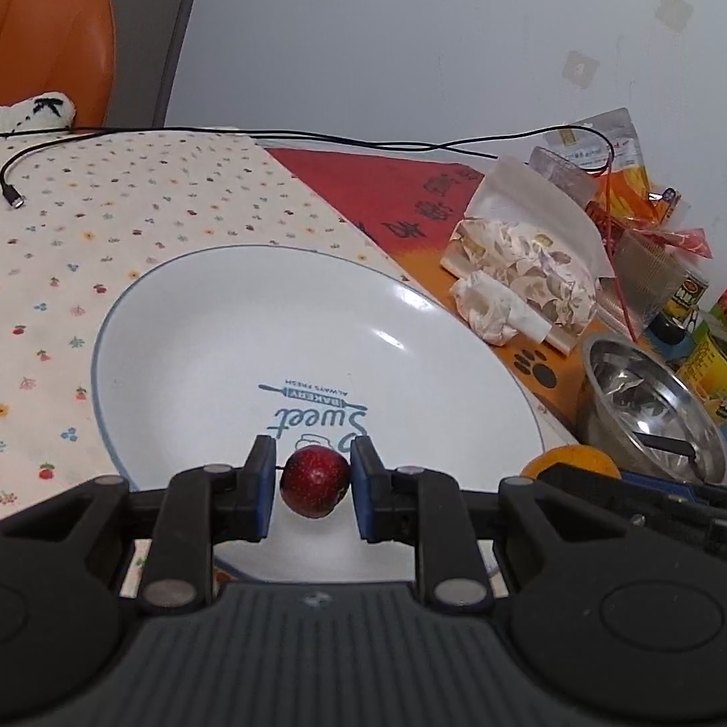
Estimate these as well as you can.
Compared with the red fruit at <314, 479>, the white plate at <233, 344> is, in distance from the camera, farther.
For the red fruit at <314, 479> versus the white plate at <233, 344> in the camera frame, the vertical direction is down.
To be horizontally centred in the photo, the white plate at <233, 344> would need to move right.
